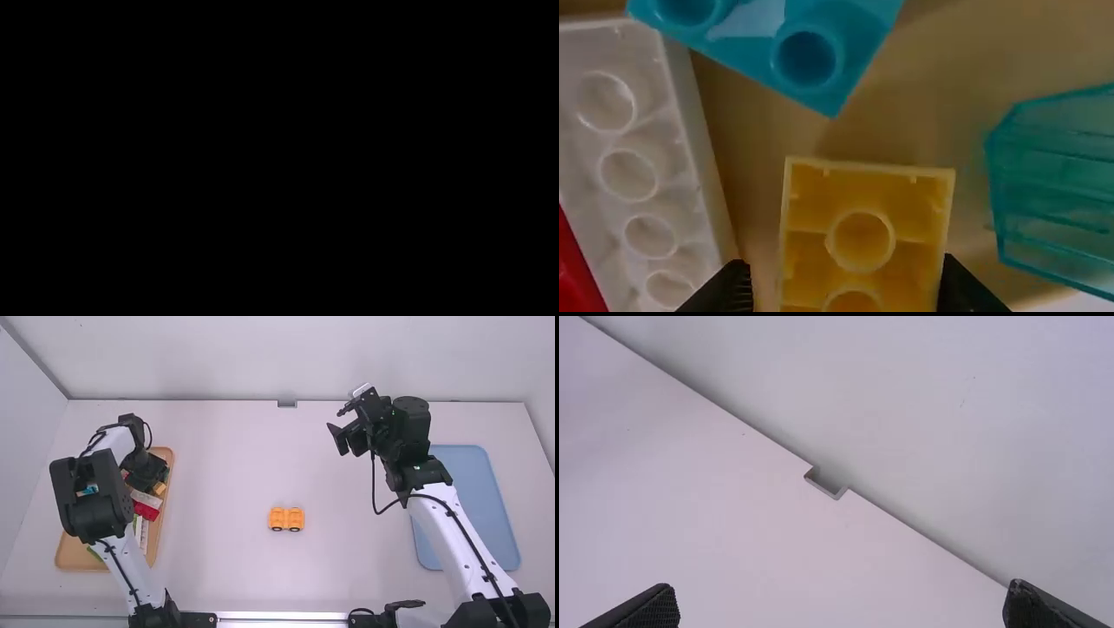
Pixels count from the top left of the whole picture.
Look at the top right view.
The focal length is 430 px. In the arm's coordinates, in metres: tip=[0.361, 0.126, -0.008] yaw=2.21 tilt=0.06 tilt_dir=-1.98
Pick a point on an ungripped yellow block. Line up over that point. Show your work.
Ungripped yellow block: pixel (856, 281)
Spot straight below the gripper: (840, 281)
Gap right in the image ≈ 0.003 m
Gap up in the image ≈ 0.010 m
Image right, in the arm's axes = (cos(yaw), sin(yaw)) = (cos(2.21), sin(2.21)) = (-0.597, 0.803)
Image up, in the arm's axes = (-sin(yaw), cos(yaw)) = (-0.803, -0.597)
Move = gap right × image right + gap up × image up = 0.003 × (-0.597, 0.803) + 0.010 × (-0.803, -0.597) = (-0.010, -0.004) m
Target = tip + move = (0.361, 0.126) + (-0.010, -0.004) = (0.351, 0.122) m
Distance to move = √((-0.010)² + (-0.004)²) = 0.011 m
Lined up already (within 0.02 m)? 0.011 < 0.02, so yes
